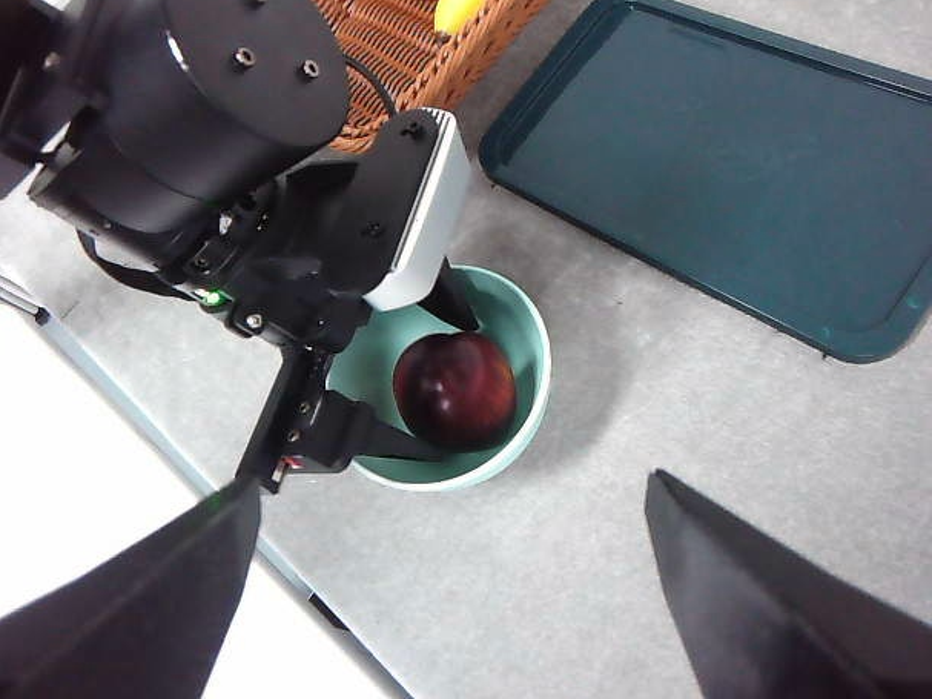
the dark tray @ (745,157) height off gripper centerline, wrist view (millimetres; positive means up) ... 20
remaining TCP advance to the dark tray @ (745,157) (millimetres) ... 295
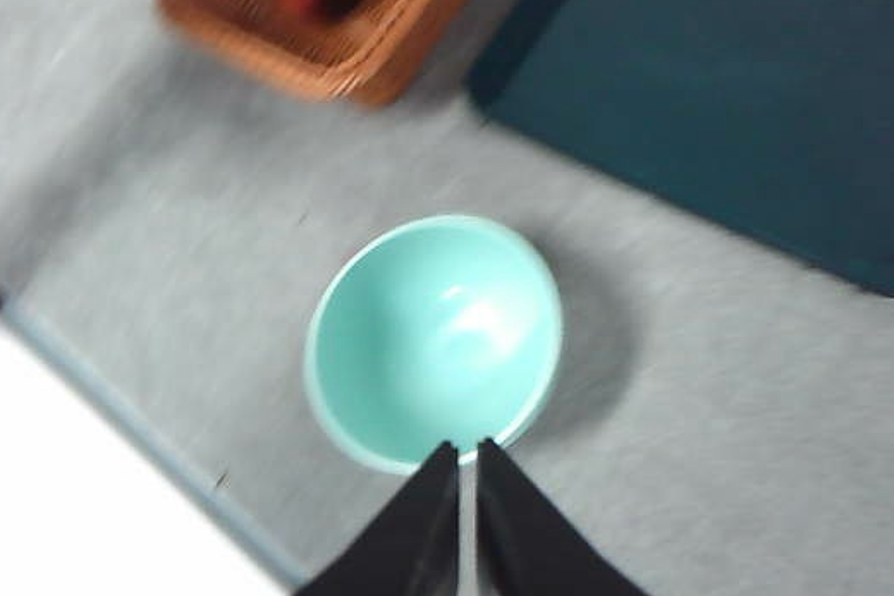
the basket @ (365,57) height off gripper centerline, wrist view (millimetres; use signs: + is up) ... 33
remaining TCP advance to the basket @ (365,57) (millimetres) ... 328
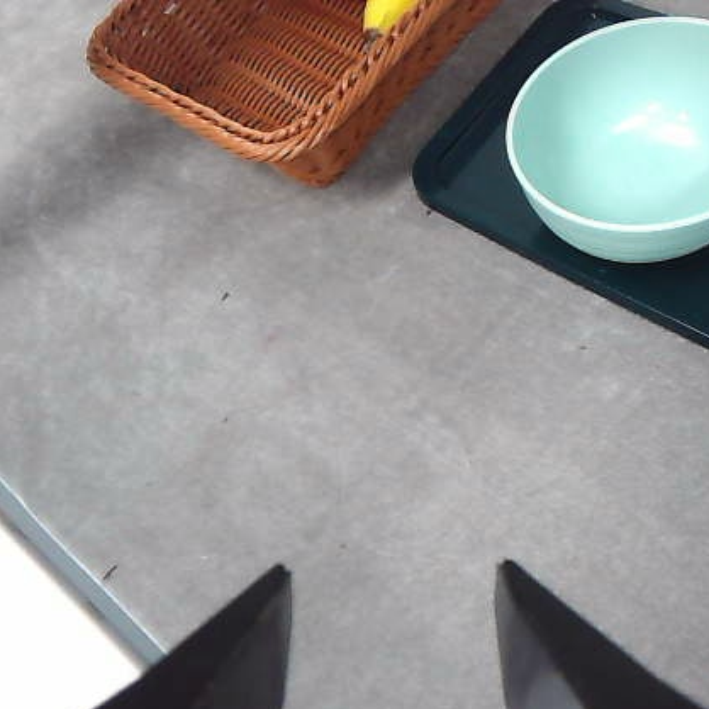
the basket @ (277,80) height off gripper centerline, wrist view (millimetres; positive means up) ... 88
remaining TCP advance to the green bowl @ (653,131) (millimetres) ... 301
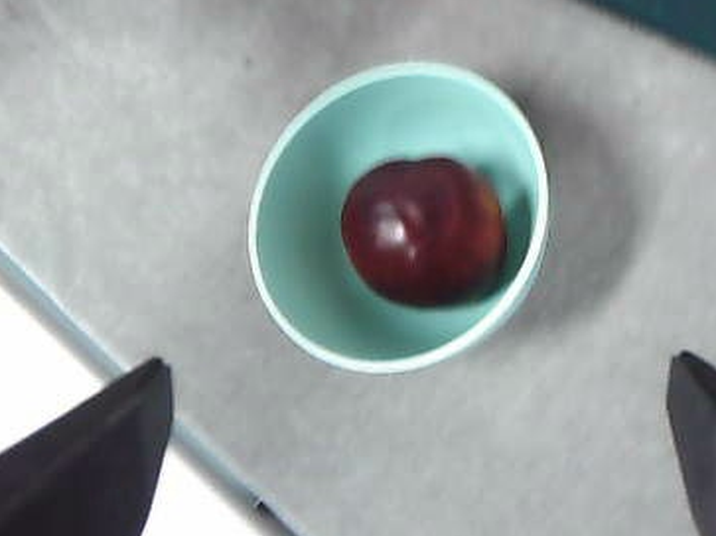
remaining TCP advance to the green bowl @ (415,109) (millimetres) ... 249
